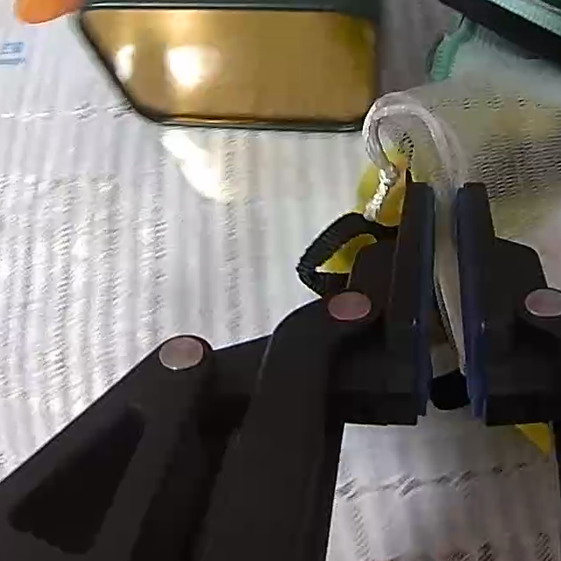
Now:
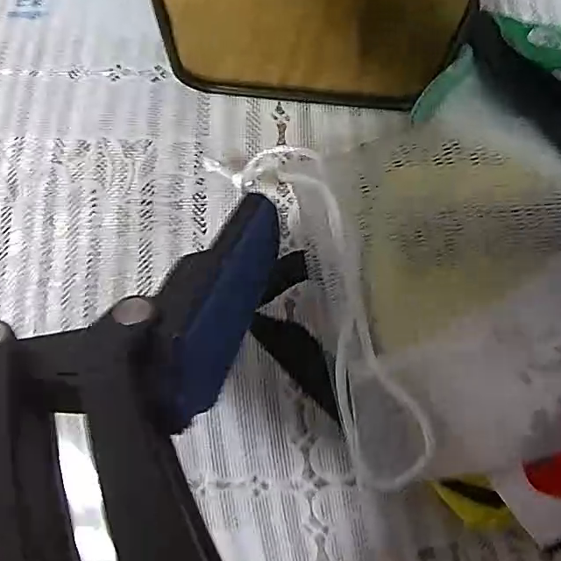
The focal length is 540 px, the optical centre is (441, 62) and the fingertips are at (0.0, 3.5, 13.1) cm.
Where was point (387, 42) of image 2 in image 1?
[310, 71]
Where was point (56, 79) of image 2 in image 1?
[34, 120]
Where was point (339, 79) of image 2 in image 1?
[279, 106]
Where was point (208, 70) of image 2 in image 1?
[158, 106]
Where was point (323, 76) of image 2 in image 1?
[262, 105]
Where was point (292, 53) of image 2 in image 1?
[224, 86]
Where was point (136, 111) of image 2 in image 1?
[101, 147]
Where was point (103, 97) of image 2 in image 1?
[74, 135]
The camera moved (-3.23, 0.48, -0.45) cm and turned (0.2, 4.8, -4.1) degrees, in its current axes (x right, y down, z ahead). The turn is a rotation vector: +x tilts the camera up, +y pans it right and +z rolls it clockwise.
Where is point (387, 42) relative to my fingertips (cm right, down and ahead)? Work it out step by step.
Same point in image 1: (310, 71)
Lens distortion: small
Corrected for the turn = (310, 71) rotated by (-0.2, -4.8, 4.1) degrees = (261, 62)
Parallax in x = 261 − 387 = -126 px
Pixels from centre = 261 − 441 = -180 px
Depth = (focal length × move right − pixels from centre × move ahead) / parallax = (540 × (-3.23) − (-180) × (-0.45)) / (-126) = (-1744.2 − 81) / (-126) = -1825.2 / (-126) = 14.5 cm
Right of the camera = (x − centre x) × depth / focal length = (387 − 441) × 14.5 / 540 = -1.4 cm
Down from the camera = (y − centre y) × depth / focal length = (42 − 62) × 14.5 / 540 = -0.5 cm
From the fingertips = (right, down, depth) − fingertips = (-1.4, -0.5, 14.5) − (0.0, 3.5, 13.1) = (-1.4, -4.0, 1.4) cm
Is that point where the fingertips would close? no
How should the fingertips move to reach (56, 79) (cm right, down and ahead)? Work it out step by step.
Same point in image 1: (34, 120)
Lens distortion: too large to triangulate
Depth ≈ 14.2 cm
Right of the camera ≈ -12.4 cm
Down from the camera ≈ 0.5 cm
From the fingertips = (right, down, depth) − fingertips = (-12.4, 0.5, 14.2) − (0.0, 3.5, 13.1) = (-12.4, -3.0, 1.1) cm
Is that point where the fingertips would close? no
